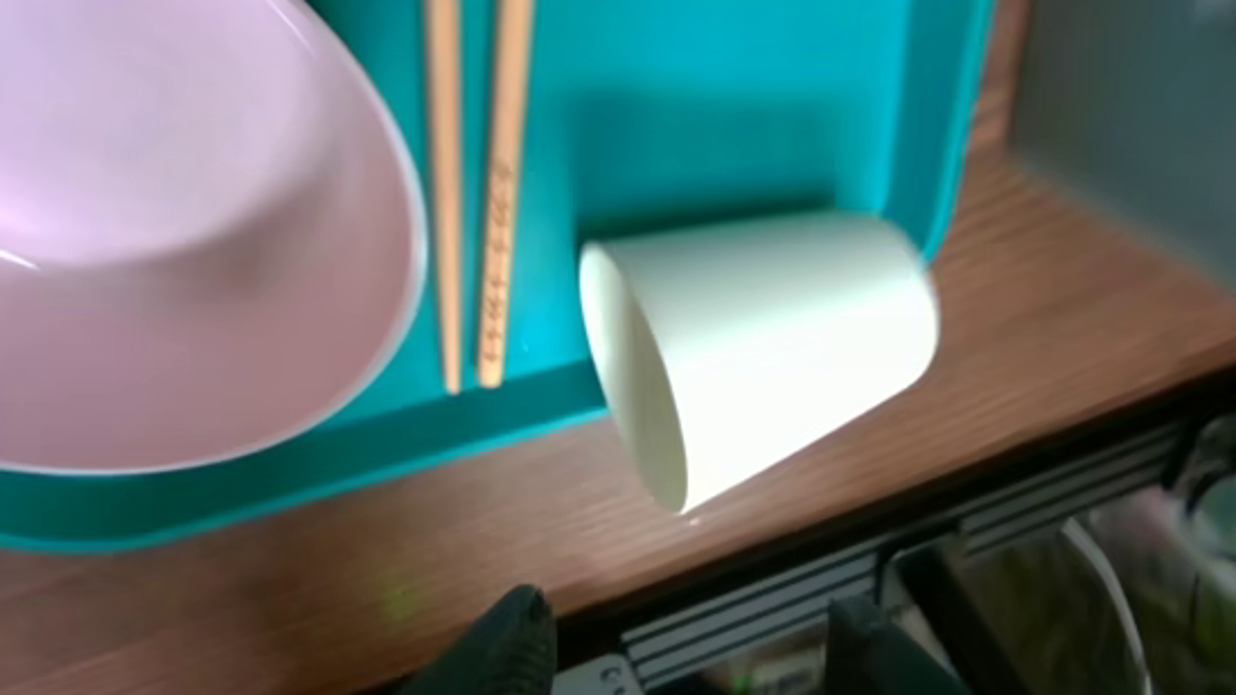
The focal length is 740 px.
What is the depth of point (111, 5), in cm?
14.1
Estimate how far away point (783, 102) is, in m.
0.203
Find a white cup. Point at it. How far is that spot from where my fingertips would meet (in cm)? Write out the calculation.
Where the fingertips would meet: pixel (684, 622), depth ≈ 9.5 cm
White cup: pixel (763, 319), depth ≈ 17.1 cm
Forward = object depth − fingertip depth = 17.1 − 9.5 = 7.6 cm
Right of the fingertips ≈ 1.7 cm
Down from the fingertips ≈ -4.4 cm
Total distance = √(forward² + right² + down²) = √(7.6² + 1.7² + (-4.4)²) = 8.9 cm
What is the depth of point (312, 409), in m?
0.166
